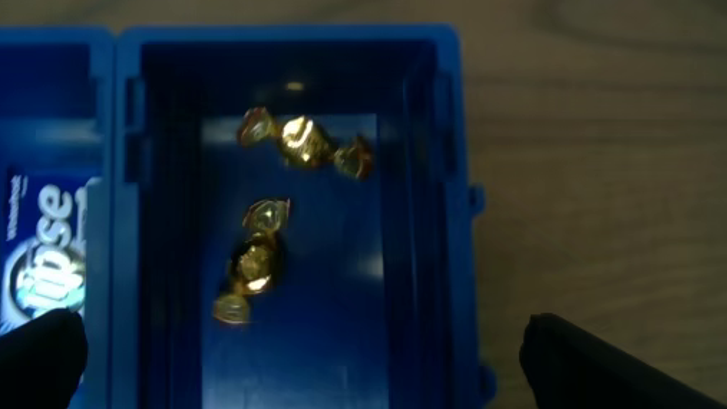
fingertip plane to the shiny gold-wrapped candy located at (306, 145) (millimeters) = 115
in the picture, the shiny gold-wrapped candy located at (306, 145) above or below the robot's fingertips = above
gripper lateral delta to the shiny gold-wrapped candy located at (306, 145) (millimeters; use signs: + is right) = -4
